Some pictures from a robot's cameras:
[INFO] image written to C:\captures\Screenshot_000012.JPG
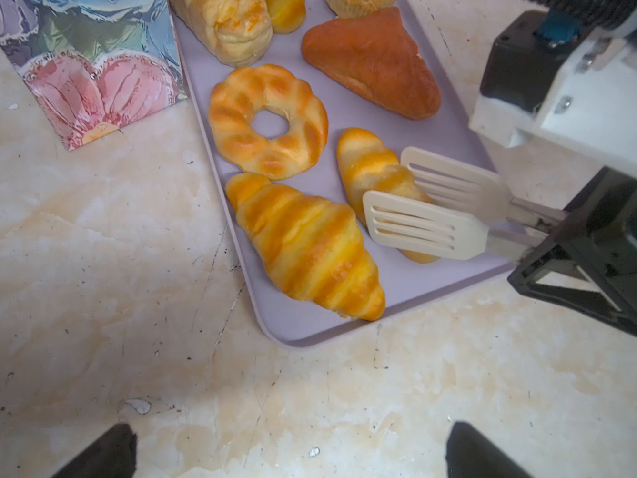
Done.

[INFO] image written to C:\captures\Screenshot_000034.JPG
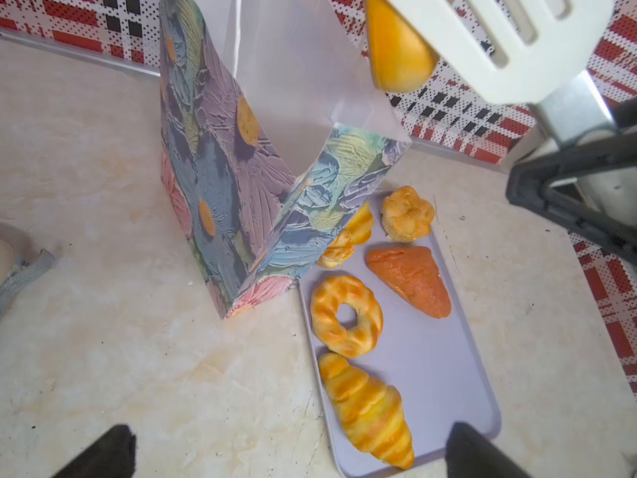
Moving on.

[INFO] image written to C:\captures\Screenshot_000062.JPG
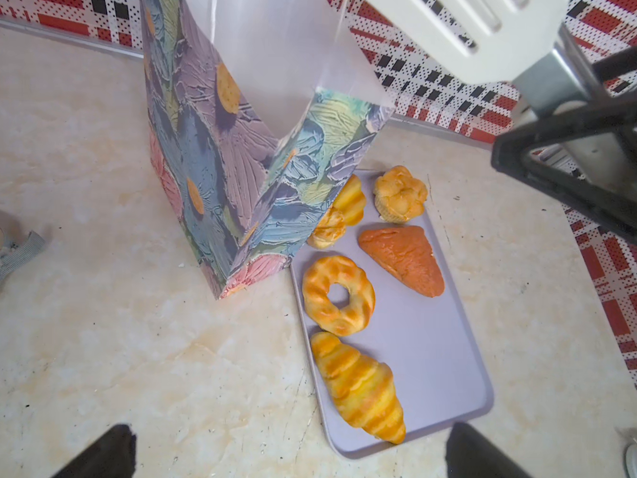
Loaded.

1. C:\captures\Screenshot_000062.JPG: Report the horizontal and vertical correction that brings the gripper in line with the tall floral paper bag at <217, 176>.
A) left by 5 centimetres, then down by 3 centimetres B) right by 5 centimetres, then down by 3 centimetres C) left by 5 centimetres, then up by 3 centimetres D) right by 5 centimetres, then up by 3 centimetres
C
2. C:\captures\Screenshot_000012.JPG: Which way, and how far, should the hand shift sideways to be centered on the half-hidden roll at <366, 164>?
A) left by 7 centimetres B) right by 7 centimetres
B
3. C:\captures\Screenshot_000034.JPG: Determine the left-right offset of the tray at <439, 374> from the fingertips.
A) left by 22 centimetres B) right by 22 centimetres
B
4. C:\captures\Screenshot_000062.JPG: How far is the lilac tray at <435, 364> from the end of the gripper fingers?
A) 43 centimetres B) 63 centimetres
A
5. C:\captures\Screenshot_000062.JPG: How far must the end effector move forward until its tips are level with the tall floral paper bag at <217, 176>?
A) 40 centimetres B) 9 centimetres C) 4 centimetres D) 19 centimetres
D
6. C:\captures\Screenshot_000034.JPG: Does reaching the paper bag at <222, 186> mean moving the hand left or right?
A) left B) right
A
